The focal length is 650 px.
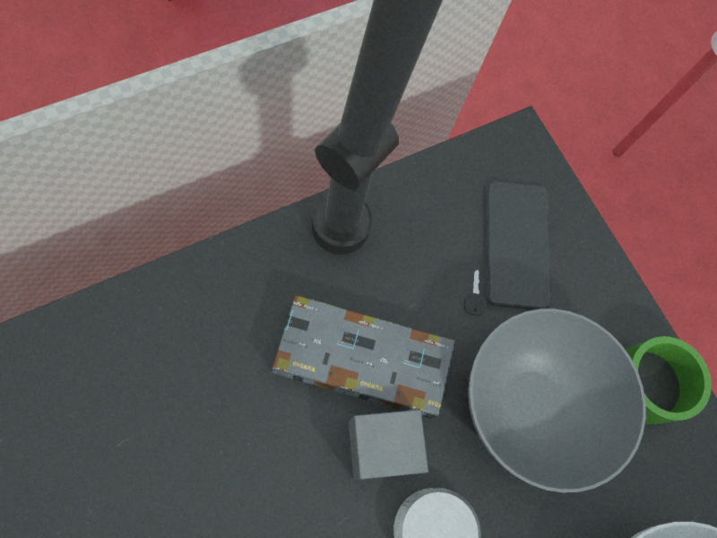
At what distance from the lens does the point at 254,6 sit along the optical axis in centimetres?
176.1

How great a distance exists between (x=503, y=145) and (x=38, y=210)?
57.2cm

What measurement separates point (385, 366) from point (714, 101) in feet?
5.201

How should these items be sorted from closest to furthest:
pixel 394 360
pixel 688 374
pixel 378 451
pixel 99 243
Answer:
pixel 378 451 → pixel 394 360 → pixel 688 374 → pixel 99 243

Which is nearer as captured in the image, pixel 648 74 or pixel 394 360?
pixel 394 360

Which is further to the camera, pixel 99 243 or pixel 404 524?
pixel 99 243

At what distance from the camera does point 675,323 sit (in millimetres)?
1597

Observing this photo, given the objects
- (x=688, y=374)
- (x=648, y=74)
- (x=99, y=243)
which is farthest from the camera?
(x=648, y=74)

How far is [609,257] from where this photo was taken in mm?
805

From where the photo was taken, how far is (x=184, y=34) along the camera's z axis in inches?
67.35

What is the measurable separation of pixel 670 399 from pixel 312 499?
427 mm

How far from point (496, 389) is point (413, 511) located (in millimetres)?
166

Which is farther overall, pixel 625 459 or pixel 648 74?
pixel 648 74

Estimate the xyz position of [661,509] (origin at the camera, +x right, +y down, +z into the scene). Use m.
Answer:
(0.333, 0.264, 0.716)

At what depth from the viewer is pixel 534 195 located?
2.667 ft

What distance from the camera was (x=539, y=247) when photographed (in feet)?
2.594

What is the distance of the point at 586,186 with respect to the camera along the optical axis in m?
1.692

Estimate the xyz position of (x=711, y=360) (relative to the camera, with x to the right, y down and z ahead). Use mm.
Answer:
(852, 220, 1576)

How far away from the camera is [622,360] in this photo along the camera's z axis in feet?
2.281

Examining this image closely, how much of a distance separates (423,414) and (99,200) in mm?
469

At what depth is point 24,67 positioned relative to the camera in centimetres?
163.3

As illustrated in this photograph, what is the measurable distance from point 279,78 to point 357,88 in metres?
0.293

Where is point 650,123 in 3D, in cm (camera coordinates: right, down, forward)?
(70.1, -35.0, 157.0)
